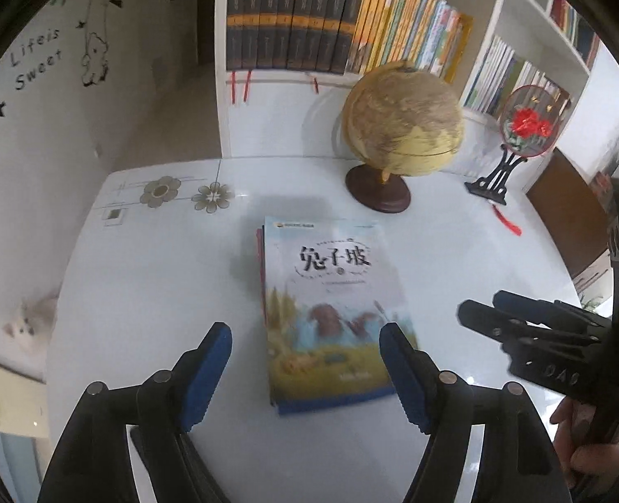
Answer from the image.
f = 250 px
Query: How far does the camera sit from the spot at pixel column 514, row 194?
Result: 63.1 centimeters.
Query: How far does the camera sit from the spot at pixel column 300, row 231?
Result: 31.8 centimeters.
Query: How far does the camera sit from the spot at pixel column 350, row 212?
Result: 43.9 centimeters.
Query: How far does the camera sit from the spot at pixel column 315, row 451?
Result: 22.3 centimeters.
